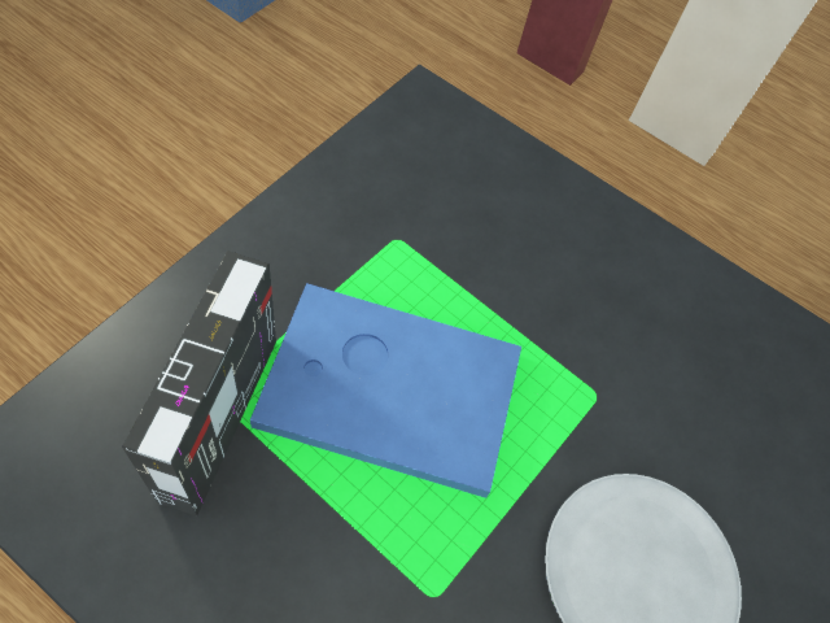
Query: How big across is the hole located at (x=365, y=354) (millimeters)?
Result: 43 mm
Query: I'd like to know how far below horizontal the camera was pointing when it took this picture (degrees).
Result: 59°
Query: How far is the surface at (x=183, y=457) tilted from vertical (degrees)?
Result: 0°
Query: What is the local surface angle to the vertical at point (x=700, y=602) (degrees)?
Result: 90°
